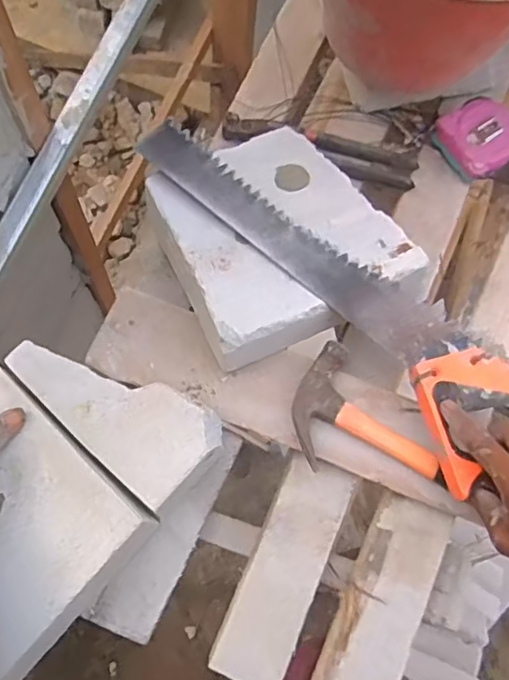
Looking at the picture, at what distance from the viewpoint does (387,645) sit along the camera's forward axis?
1.737 ft

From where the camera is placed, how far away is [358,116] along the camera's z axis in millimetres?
711

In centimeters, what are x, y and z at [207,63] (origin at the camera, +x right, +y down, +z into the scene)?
(-14.7, -85.6, 188.2)

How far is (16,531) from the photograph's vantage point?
1.596ft

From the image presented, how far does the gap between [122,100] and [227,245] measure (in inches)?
78.44

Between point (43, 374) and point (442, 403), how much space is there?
35.8 cm

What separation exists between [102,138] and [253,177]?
180.8cm

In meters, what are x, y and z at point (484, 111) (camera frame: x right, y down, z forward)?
(0.255, -0.252, 0.682)

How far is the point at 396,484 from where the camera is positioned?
1.856 ft

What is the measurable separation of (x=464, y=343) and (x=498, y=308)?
0.13 m

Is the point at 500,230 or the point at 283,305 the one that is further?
the point at 500,230

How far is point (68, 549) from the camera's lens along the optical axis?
480 mm

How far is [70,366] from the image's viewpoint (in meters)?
0.53

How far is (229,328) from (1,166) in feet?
1.38

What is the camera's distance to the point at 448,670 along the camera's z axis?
46.05 inches

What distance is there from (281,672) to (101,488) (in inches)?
9.29

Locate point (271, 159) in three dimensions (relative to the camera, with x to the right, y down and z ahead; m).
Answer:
(0.016, -0.181, 0.607)

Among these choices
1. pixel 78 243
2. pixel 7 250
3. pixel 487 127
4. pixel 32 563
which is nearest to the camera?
pixel 32 563

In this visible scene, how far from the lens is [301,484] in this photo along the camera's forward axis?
579mm

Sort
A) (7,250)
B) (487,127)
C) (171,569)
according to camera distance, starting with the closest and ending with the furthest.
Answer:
(171,569) → (487,127) → (7,250)

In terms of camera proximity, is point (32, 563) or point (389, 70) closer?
point (32, 563)

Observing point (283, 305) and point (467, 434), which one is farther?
point (283, 305)

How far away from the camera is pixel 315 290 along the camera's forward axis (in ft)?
1.80
